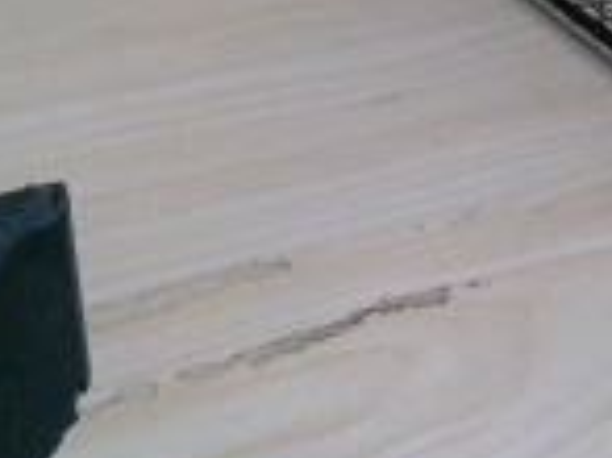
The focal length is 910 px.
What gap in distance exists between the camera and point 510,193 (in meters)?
0.24

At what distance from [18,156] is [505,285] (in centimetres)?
14.0

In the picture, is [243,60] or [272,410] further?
[243,60]

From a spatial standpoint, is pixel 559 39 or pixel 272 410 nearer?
pixel 272 410

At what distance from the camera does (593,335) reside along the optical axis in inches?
7.75

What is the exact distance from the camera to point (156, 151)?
0.26m

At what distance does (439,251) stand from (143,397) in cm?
7.6

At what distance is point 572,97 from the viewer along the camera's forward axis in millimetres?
274

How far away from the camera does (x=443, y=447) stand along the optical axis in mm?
177

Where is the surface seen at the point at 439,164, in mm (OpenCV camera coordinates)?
(38, -18, 251)

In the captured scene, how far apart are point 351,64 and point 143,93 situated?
6.6cm

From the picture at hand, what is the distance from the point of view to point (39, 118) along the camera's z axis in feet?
0.91

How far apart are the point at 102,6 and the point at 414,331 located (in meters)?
0.20

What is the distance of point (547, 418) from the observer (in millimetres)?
180

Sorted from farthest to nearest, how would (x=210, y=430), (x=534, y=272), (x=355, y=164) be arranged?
(x=355, y=164), (x=534, y=272), (x=210, y=430)

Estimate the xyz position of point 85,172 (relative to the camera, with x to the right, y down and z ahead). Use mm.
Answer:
(-58, -16, 255)

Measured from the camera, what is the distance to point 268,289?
21.5cm

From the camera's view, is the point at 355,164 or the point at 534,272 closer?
the point at 534,272

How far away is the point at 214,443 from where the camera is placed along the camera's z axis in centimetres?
18.2

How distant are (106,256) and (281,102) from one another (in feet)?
0.26

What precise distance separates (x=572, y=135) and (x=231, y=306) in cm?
11.5

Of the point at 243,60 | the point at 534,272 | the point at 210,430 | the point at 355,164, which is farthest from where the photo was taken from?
the point at 243,60

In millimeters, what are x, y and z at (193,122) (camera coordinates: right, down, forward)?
(-32, -32, 273)
